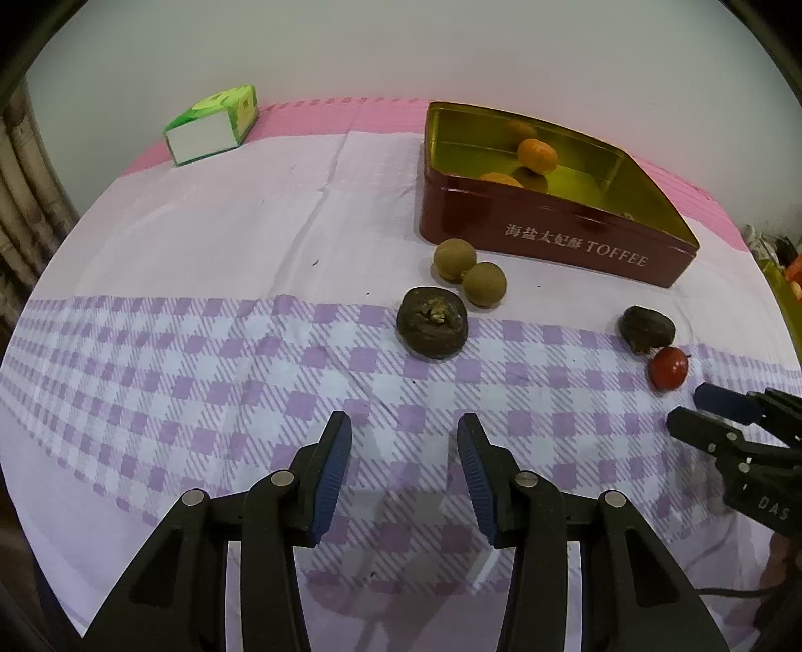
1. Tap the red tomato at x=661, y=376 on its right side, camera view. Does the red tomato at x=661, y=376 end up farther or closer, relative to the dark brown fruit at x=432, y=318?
closer
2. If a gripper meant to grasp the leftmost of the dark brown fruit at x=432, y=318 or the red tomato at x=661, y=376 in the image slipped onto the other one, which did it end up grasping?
the red tomato
